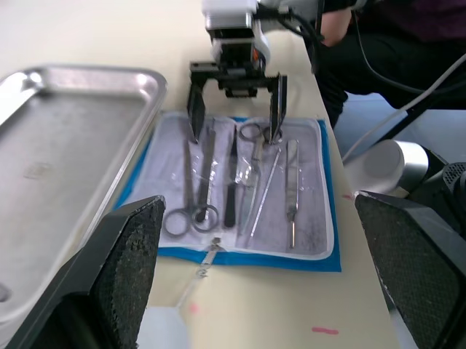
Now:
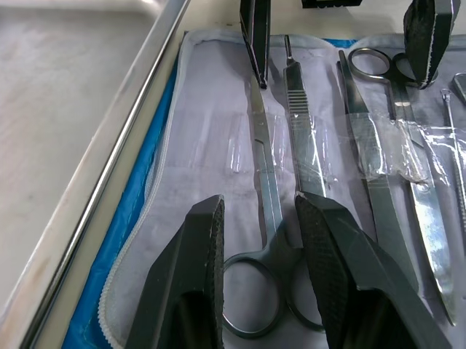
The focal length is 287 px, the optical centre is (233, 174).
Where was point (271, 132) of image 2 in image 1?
[193, 164]
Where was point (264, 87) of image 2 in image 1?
[197, 143]
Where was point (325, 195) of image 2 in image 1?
[210, 191]
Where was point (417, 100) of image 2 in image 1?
[266, 150]
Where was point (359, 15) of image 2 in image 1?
[256, 103]
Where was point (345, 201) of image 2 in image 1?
[218, 193]
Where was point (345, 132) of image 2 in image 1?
[227, 164]
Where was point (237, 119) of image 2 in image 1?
[179, 157]
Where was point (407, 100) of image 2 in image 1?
[261, 150]
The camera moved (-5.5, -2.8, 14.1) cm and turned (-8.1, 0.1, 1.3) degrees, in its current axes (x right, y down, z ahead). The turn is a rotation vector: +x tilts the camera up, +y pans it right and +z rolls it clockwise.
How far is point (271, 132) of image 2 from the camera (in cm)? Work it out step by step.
In image 1: (193, 164)
Lens distortion: small
With the camera's turn undone = (193, 164) rotated by (8.1, -0.1, -1.3) degrees = (191, 124)
Parallax in x = 191 - 271 = -80 px
Pixels from centre = 191 - 233 = -42 px
Depth = (focal length * move right - pixels from centre * move ahead) / parallax = (287 * (-5.5) - (-42) * 14.1) / (-80) = (-1578.5 - (-592.2)) / (-80) = -986.3 / (-80) = 12.3 cm
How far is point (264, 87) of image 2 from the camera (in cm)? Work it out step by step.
In image 1: (197, 143)
Lens distortion: small
With the camera's turn undone = (197, 143) rotated by (8.1, -0.1, -1.3) degrees = (194, 102)
Parallax in x = 194 - 264 = -70 px
Pixels from centre = 194 - 233 = -39 px
Depth = (focal length * move right - pixels from centre * move ahead) / parallax = (287 * (-5.5) - (-39) * 14.1) / (-70) = (-1578.5 - (-549.9)) / (-70) = -1028.6 / (-70) = 14.7 cm
